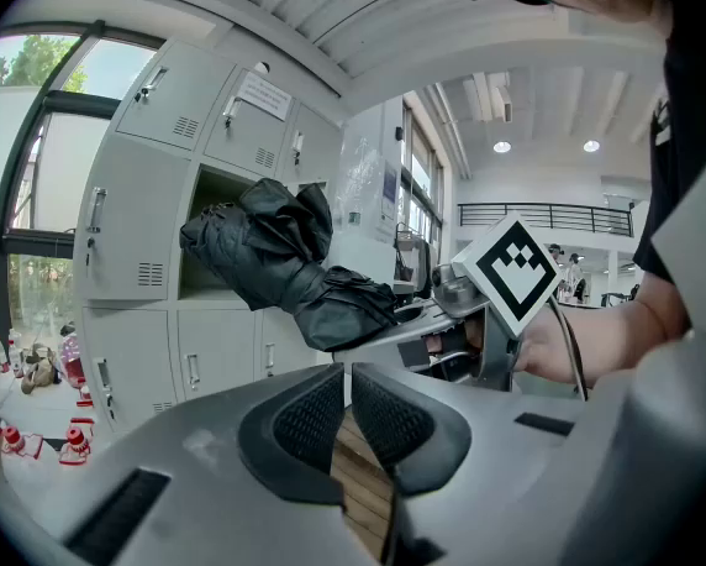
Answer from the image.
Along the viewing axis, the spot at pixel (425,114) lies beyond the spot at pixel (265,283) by 324.2 cm.
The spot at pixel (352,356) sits 14.4 cm from the camera.
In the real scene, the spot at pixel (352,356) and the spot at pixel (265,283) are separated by 9.6 cm, point to point.
